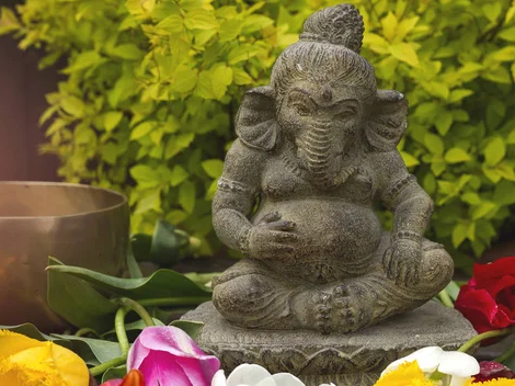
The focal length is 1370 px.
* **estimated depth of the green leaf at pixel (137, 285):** 103.0 centimeters
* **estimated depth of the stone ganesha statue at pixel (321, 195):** 100.4 centimeters
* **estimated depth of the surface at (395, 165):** 102.3 centimeters
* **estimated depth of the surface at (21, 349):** 83.7 centimeters
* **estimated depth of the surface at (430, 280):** 97.8 centimeters
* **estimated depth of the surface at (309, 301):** 97.4 centimeters
